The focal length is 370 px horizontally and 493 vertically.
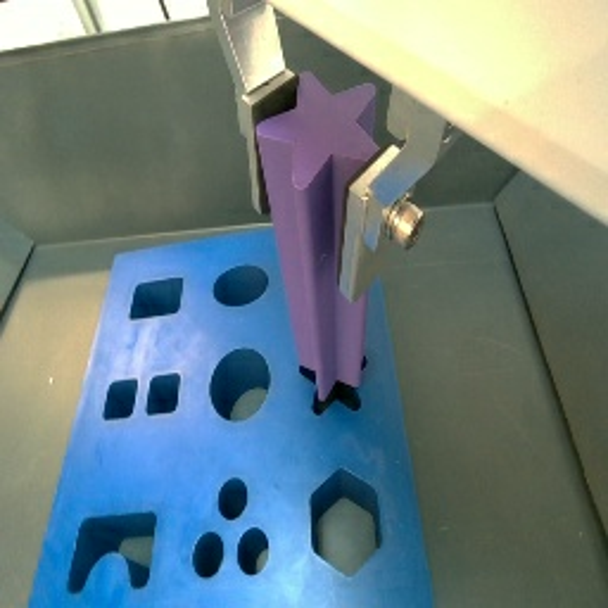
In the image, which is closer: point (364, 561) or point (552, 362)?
point (364, 561)

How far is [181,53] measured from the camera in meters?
0.314

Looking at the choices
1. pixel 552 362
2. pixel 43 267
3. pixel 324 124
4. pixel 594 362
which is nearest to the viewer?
pixel 324 124

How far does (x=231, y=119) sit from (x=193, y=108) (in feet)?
0.115

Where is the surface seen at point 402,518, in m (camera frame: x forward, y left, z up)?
(0.209, -0.060, -0.092)

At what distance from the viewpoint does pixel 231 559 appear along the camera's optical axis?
21.1cm

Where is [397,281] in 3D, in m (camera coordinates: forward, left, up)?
(0.343, -0.093, 0.016)

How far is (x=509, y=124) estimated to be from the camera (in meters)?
0.068

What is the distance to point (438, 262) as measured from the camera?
1.137 feet

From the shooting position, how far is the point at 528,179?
13.17 inches

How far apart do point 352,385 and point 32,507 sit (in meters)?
0.264

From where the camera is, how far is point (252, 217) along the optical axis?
39.4cm

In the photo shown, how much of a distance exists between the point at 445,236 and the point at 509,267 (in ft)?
0.197

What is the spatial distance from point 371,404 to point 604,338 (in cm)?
16.8

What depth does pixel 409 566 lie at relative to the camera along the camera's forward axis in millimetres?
199

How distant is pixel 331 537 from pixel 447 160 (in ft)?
0.893

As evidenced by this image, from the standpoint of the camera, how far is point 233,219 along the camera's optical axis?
39.7 centimetres

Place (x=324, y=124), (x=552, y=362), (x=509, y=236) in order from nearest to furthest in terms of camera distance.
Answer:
(x=324, y=124)
(x=552, y=362)
(x=509, y=236)

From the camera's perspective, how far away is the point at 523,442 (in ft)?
0.874

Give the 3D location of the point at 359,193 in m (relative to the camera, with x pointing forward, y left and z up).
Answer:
(0.109, -0.018, 0.024)

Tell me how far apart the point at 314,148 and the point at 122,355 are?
22.4 cm

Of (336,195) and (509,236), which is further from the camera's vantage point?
(509,236)

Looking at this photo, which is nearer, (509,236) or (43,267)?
(509,236)
